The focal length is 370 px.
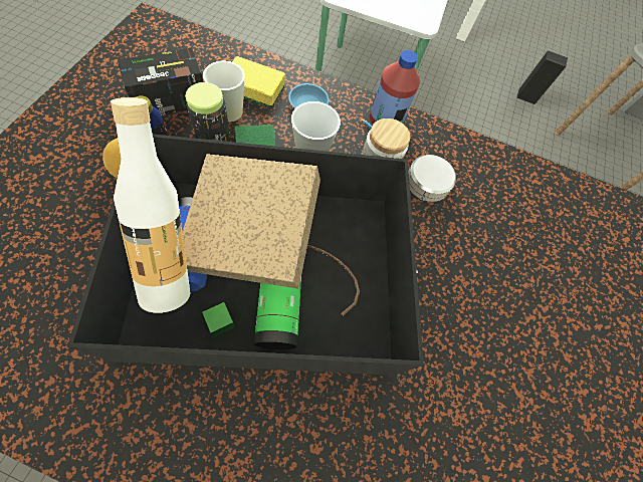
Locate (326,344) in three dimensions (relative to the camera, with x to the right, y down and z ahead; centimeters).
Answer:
(0.7, 15.4, 55.3)

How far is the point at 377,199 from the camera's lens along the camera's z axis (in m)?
0.666

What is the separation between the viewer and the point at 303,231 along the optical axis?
0.469 meters

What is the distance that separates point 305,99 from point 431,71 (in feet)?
4.632

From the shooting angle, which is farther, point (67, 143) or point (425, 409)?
point (67, 143)

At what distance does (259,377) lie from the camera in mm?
527

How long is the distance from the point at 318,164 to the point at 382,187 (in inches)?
4.78

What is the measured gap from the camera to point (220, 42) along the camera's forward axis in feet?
2.628

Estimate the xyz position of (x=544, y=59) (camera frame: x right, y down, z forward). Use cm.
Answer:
(101.3, -82.5, 170.2)

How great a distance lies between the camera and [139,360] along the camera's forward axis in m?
0.497

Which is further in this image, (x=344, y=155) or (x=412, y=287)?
(x=344, y=155)

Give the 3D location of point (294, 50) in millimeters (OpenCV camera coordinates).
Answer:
(-132, -944, 1854)

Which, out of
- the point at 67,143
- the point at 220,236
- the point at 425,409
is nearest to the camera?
the point at 220,236

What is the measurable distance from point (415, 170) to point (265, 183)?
302 mm

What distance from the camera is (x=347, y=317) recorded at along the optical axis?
57.4 cm

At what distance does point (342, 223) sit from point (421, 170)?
175 mm

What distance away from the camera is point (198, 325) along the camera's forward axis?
1.786 ft

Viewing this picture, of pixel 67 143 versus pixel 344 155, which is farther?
pixel 67 143

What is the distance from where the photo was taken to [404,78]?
645mm

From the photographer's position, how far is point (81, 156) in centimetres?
64.6

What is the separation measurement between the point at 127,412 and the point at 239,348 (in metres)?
0.161

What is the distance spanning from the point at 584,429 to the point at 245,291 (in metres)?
0.538

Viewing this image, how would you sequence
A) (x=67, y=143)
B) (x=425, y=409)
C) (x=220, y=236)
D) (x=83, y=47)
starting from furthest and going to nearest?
(x=83, y=47) > (x=67, y=143) > (x=425, y=409) > (x=220, y=236)
